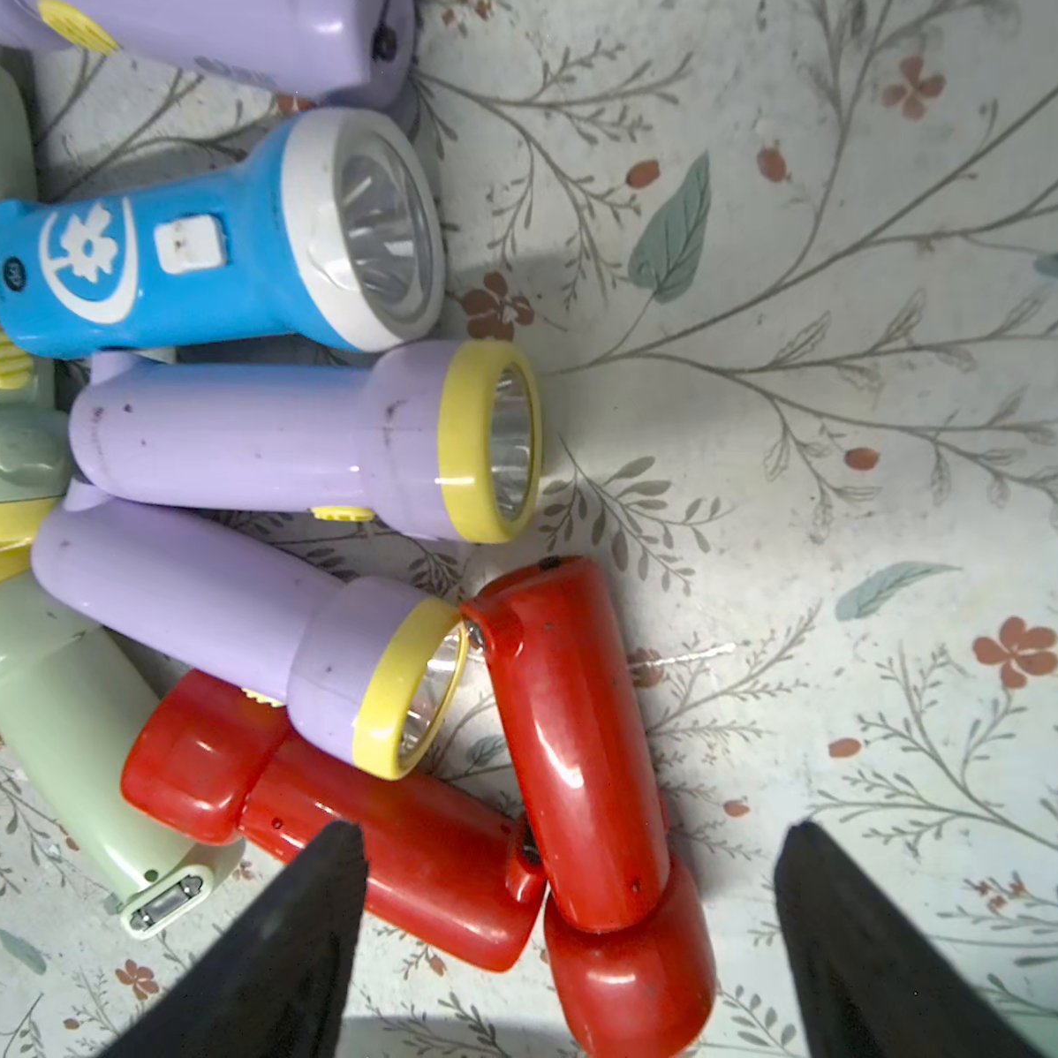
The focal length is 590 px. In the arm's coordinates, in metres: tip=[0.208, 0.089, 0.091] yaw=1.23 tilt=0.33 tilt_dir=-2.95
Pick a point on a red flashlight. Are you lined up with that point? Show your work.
Red flashlight: pixel (564, 723)
Going straight down, the gripper lands at: (621, 687)
Offset right in the image ≈ -0.013 m
Offset up in the image ≈ -0.007 m
Image right, in the arm's axes = (cos(yaw), sin(yaw)) = (cos(1.23), sin(1.23)) = (0.334, 0.942)
Image up, in the arm's axes = (-sin(yaw), cos(yaw)) = (-0.942, 0.334)
Move = offset right · image right + offset up · image up = -0.013 · (0.334, 0.942) + (-0.007) · (-0.942, 0.334) = (0.002, -0.015) m
Target = tip + move = (0.208, 0.089) + (0.002, -0.015) = (0.210, 0.074) m
Distance to move = √(0.002² + (-0.015)²) = 0.015 m
Lined up (within 0.02 m)? 0.015 < 0.02, so yes
